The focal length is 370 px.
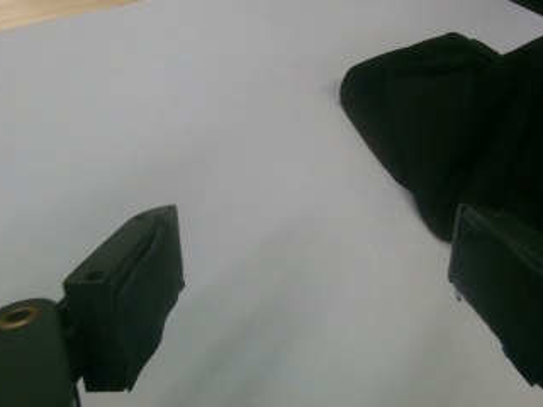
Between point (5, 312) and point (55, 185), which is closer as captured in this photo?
point (5, 312)

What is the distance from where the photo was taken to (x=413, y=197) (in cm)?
22.1

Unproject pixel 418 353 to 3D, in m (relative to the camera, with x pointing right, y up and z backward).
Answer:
(0.067, -0.068, -0.164)

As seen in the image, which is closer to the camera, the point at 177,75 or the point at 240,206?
the point at 240,206

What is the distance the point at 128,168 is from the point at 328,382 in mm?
149

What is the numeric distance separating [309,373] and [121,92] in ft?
0.670

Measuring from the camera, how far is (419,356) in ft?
0.536

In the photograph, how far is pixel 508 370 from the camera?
0.165m

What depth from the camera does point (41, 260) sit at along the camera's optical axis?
16.8 centimetres

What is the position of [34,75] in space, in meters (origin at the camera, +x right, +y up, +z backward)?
(-0.154, 0.083, -0.241)

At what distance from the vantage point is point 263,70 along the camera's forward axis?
27.9cm

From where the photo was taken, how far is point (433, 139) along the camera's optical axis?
9.17 inches

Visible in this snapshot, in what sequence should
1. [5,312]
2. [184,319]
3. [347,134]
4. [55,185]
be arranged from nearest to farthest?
1. [5,312]
2. [184,319]
3. [55,185]
4. [347,134]

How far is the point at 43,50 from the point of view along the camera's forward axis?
258 mm

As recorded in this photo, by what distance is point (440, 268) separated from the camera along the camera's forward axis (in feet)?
0.634

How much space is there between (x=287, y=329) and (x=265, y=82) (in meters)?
0.181

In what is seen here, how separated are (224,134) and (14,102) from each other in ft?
0.419
